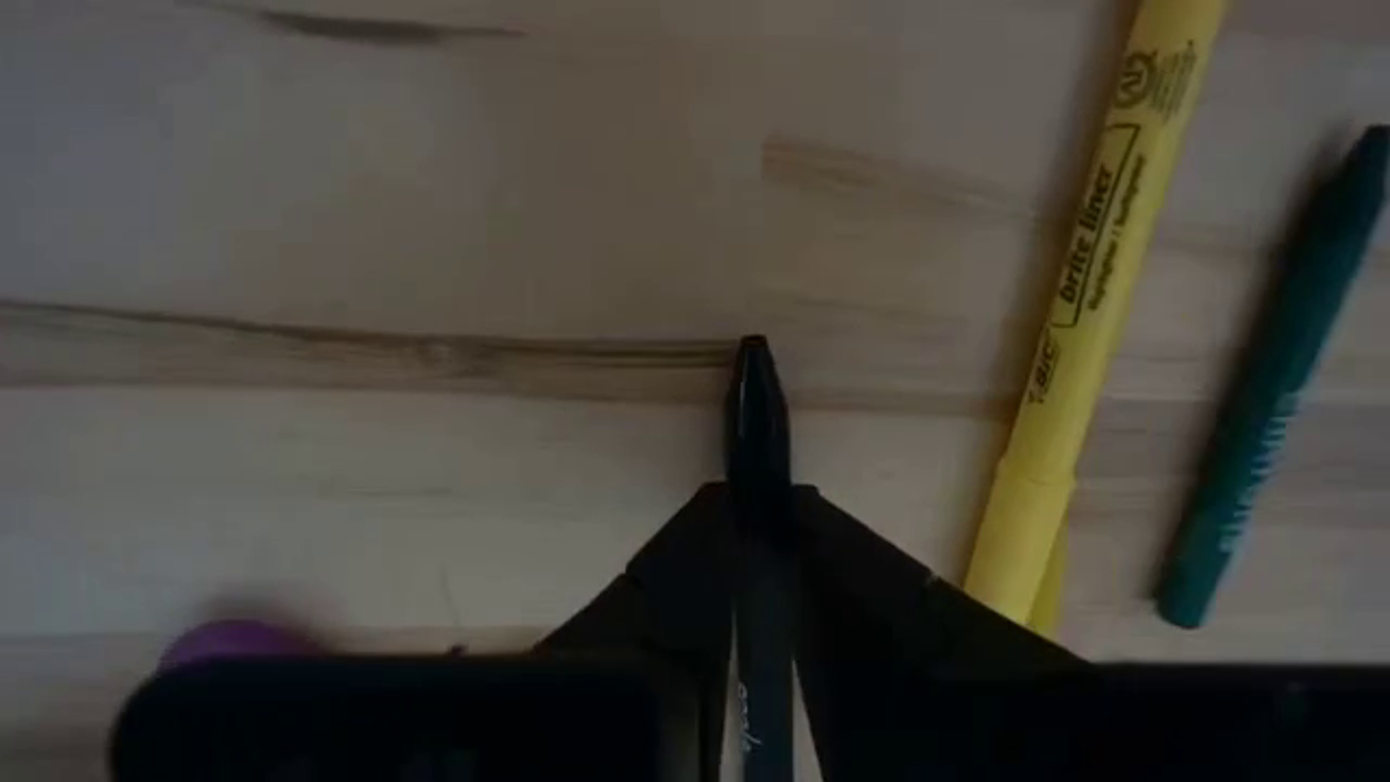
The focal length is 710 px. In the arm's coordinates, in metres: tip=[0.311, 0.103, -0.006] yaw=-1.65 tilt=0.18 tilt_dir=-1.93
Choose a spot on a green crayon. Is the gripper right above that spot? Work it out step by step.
Green crayon: pixel (1273, 413)
Where the gripper would land: (754, 498)
Offset right in the image ~ 0.086 m
Offset up in the image ~ 0.012 m
Image right, in the arm's axes = (cos(yaw), sin(yaw)) = (cos(-1.65), sin(-1.65)) = (-0.079, -0.997)
Image up, in the arm's axes = (-sin(yaw), cos(yaw)) = (0.997, -0.079)
Move = offset right * image right + offset up * image up = 0.086 * (-0.079, -0.997) + 0.012 * (0.997, -0.079) = (0.005, -0.087) m
Target = tip + move = (0.311, 0.103) + (0.005, -0.087) = (0.316, 0.016) m
Distance to move = sqrt(0.005**2 + (-0.087)**2) = 0.087 m
Lined up (within 0.02 m)? 0.087 >= 0.02, so no
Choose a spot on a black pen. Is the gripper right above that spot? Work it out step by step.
Black pen: pixel (756, 424)
Where the gripper would land: (754, 498)
Offset right in the image ~ -0.001 m
Offset up in the image ~ 0.016 m
Image right, in the arm's axes = (cos(yaw), sin(yaw)) = (cos(-1.65), sin(-1.65)) = (-0.079, -0.997)
Image up, in the arm's axes = (-sin(yaw), cos(yaw)) = (0.997, -0.079)
Move = offset right * image right + offset up * image up = -0.001 * (-0.079, -0.997) + 0.016 * (0.997, -0.079) = (0.016, 0.000) m
Target = tip + move = (0.311, 0.103) + (0.016, 0.000) = (0.327, 0.103) m
Distance to move = sqrt(0.016**2 + 0.000**2) = 0.016 m
Lined up (within 0.02 m)? 0.016 < 0.02, so yes
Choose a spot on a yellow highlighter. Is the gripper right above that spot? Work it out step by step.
Yellow highlighter: pixel (1087, 283)
Where the gripper would land: (754, 498)
Offset right in the image ~ 0.046 m
Offset up in the image ~ 0.036 m
Image right, in the arm's axes = (cos(yaw), sin(yaw)) = (cos(-1.65), sin(-1.65)) = (-0.079, -0.997)
Image up, in the arm's axes = (-sin(yaw), cos(yaw)) = (0.997, -0.079)
Move = offset right * image right + offset up * image up = 0.046 * (-0.079, -0.997) + 0.036 * (0.997, -0.079) = (0.032, -0.049) m
Target = tip + move = (0.311, 0.103) + (0.032, -0.049) = (0.343, 0.054) m
Distance to move = sqrt(0.032**2 + (-0.049)**2) = 0.059 m
Lined up (within 0.02 m)? 0.059 >= 0.02, so no
